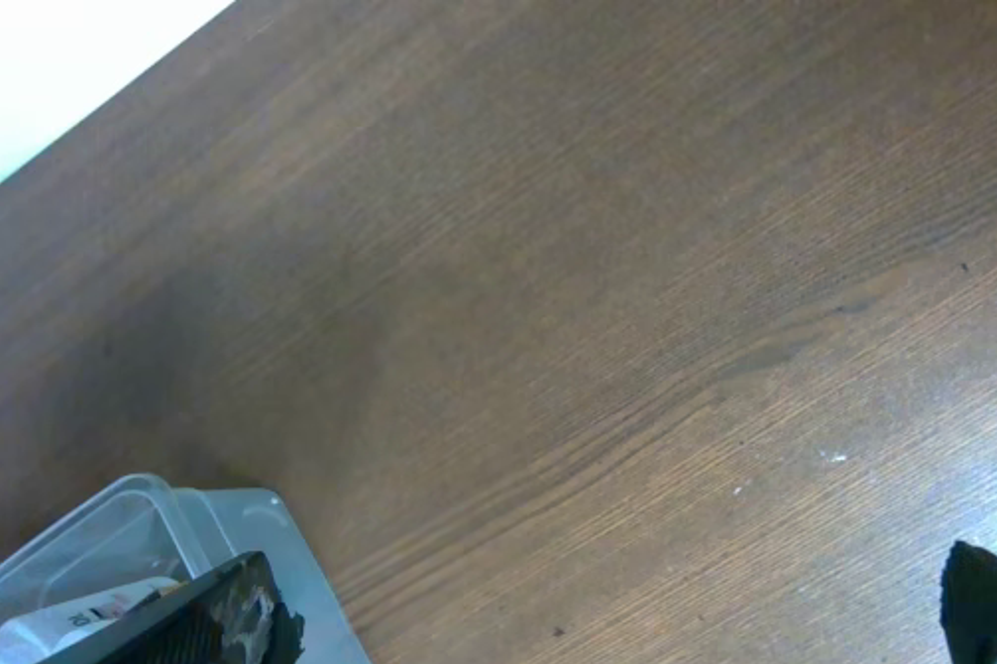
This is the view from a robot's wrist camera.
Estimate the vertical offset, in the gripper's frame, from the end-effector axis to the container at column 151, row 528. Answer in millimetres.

It's 145 millimetres down in the gripper's frame.

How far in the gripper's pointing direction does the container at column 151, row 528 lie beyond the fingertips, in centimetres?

19 centimetres or so.

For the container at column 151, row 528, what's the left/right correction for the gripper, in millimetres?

I'd say 223 millimetres to the left.

